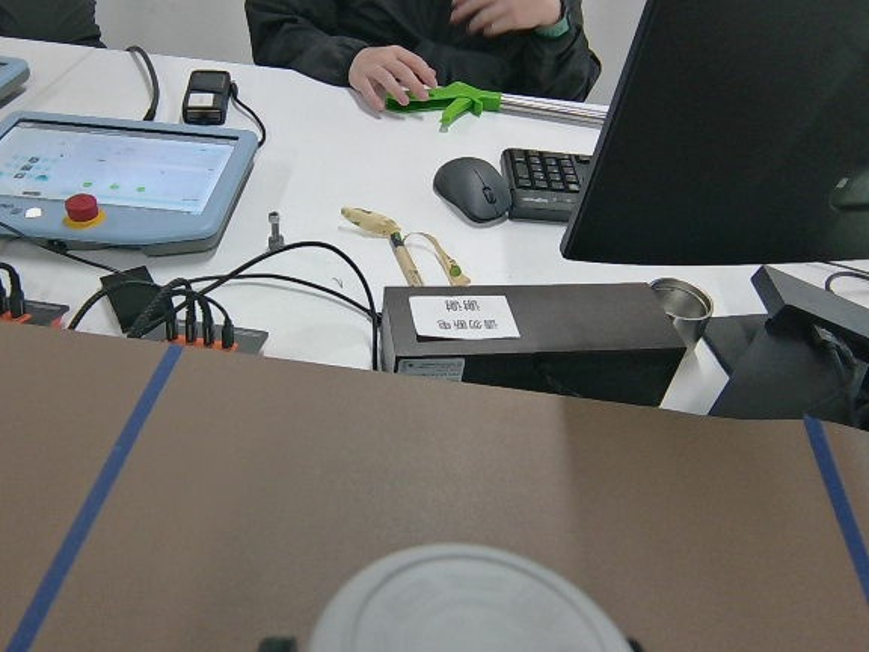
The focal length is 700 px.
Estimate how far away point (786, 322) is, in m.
0.589
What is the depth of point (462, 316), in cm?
54.4
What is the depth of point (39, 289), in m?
0.631
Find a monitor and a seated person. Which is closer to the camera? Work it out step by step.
Monitor: pixel (749, 94), depth ≈ 41.2 cm
Seated person: pixel (423, 3), depth ≈ 109.9 cm
Depths: 41.2 < 109.9
Answer: monitor
